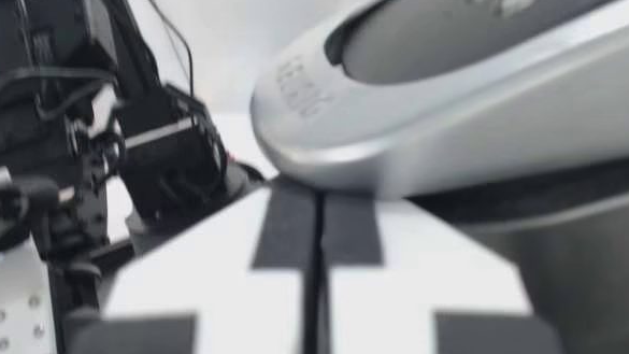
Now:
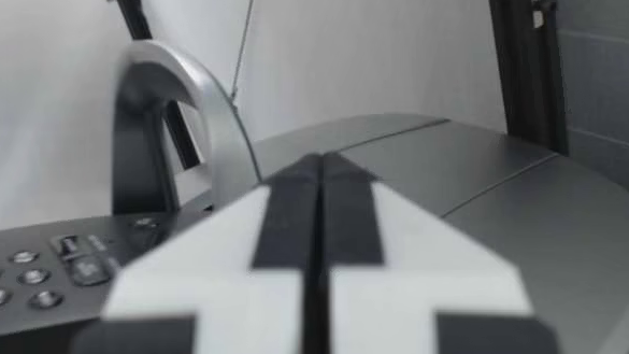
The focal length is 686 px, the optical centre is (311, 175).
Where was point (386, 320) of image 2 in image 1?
moved
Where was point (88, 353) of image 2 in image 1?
on the gripper
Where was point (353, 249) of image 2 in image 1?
on the gripper
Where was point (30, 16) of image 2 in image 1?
out of view
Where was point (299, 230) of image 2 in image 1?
on the gripper
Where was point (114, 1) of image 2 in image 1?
out of view
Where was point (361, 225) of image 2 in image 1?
on the gripper
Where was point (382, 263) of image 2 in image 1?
on the gripper
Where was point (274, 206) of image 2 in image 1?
on the gripper
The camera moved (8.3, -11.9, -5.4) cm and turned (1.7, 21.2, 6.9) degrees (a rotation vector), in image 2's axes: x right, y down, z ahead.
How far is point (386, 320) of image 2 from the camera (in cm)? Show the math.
Match in image 1: it moved, so can't triangulate
Estimated depth ≈ 6.5 cm
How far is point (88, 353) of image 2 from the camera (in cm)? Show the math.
Match in image 1: it moves with the camera, so can't triangulate
Estimated depth ≈ 6.1 cm
